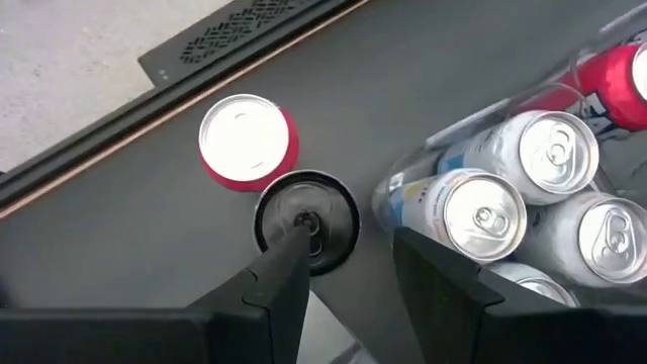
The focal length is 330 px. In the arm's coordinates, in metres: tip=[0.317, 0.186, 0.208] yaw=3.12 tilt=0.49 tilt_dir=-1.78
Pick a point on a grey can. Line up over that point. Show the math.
Grey can: pixel (584, 243)
Going straight down, the gripper lands at: (335, 237)
Gap right in the picture ≈ 0.164 m
Gap up in the picture ≈ -0.005 m
Picture right, in the arm's axes = (cos(yaw), sin(yaw)) = (cos(3.12), sin(3.12)) = (-1.000, 0.022)
Picture up, in the arm's axes = (-sin(yaw), cos(yaw)) = (-0.022, -1.000)
Move = gap right × picture right + gap up × picture up = 0.164 × (-1.000, 0.022) + (-0.005) × (-0.022, -1.000) = (-0.164, 0.009) m
Goal = tip + move = (0.317, 0.186) + (-0.164, 0.009) = (0.153, 0.195) m
Distance to move = √((-0.164)² + 0.009²) = 0.164 m
Already lined up (within 0.02 m)? 0.164 ≥ 0.02, so no
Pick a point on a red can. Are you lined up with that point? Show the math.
Red can: pixel (248, 140)
Going straight down, the gripper lands at: (335, 237)
Gap right in the picture ≈ -0.049 m
Gap up in the picture ≈ 0.058 m
Picture right, in the arm's axes = (cos(yaw), sin(yaw)) = (cos(3.12), sin(3.12)) = (-1.000, 0.022)
Picture up, in the arm's axes = (-sin(yaw), cos(yaw)) = (-0.022, -1.000)
Move = gap right × picture right + gap up × picture up = -0.049 × (-1.000, 0.022) + 0.058 × (-0.022, -1.000) = (0.048, -0.059) m
Goal = tip + move = (0.317, 0.186) + (0.048, -0.059) = (0.365, 0.127) m
Distance to move = √(0.048² + (-0.059)²) = 0.076 m
Lined up (within 0.02 m)? 0.076 ≥ 0.02, so no
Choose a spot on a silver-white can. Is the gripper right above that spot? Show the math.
Silver-white can: pixel (538, 151)
Going straight down, the gripper lands at: (335, 237)
Gap right in the picture ≈ 0.136 m
Gap up in the picture ≈ 0.053 m
Picture right, in the arm's axes = (cos(yaw), sin(yaw)) = (cos(3.12), sin(3.12)) = (-1.000, 0.022)
Picture up, in the arm's axes = (-sin(yaw), cos(yaw)) = (-0.022, -1.000)
Move = gap right × picture right + gap up × picture up = 0.136 × (-1.000, 0.022) + 0.053 × (-0.022, -1.000) = (-0.137, -0.050) m
Goal = tip + move = (0.317, 0.186) + (-0.137, -0.050) = (0.180, 0.136) m
Distance to move = √((-0.137)² + (-0.050)²) = 0.146 m
Lined up (within 0.02 m)? 0.146 ≥ 0.02, so no
